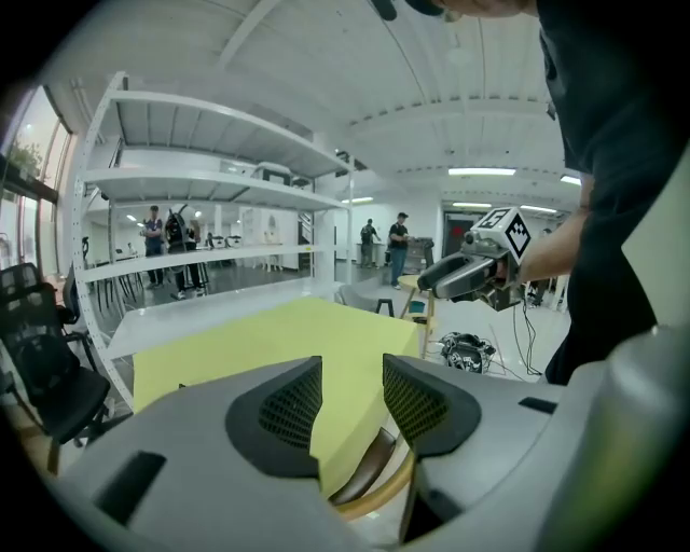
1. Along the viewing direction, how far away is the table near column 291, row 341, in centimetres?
around 48.3 centimetres
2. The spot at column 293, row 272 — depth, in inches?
around 158.8 inches
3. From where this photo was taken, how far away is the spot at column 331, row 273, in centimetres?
around 220.9 centimetres
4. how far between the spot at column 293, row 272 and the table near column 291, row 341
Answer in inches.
around 148.8 inches
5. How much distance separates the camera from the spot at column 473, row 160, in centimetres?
around 240.5 centimetres
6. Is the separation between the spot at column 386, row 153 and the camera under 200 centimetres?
no
